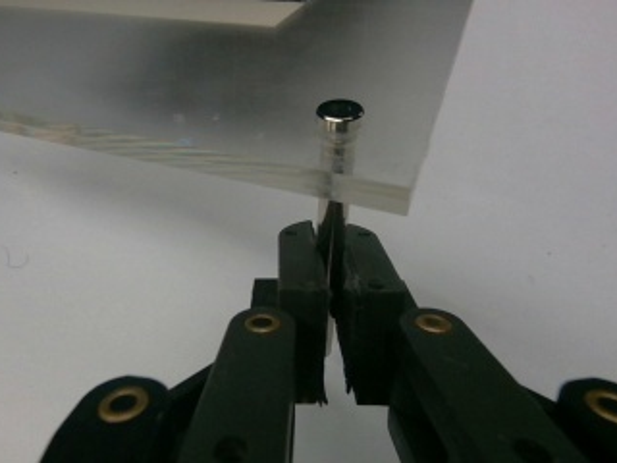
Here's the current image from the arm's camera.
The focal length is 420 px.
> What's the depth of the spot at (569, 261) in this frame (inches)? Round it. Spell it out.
Six inches.
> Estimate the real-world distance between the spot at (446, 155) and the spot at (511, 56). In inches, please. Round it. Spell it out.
Three inches.
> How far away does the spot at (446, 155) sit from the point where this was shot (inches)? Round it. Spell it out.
Seven inches.
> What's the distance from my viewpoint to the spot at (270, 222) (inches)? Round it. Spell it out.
Six inches.
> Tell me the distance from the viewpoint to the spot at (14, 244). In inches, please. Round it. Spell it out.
Seven inches.
